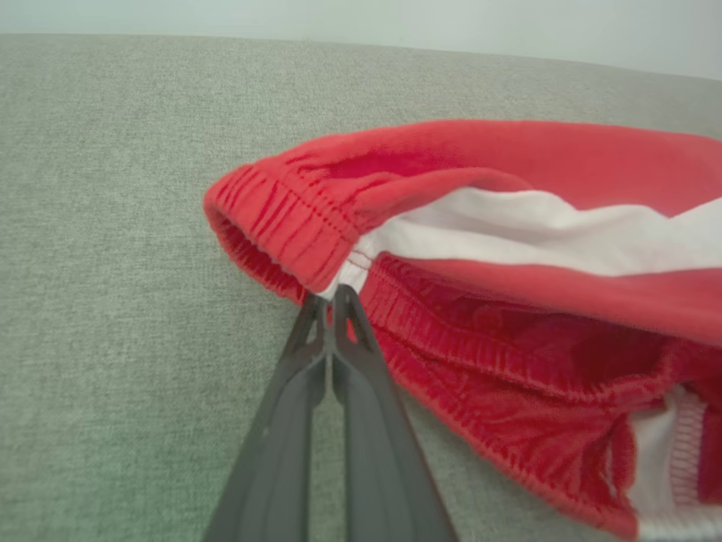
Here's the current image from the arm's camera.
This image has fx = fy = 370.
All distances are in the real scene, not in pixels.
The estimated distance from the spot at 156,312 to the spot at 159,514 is 0.061 m.
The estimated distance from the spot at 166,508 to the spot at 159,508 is 0.002 m.
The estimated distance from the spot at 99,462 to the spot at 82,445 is 0.007 m.
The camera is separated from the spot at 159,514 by 0.089 m.
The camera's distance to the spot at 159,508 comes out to 0.090 m.
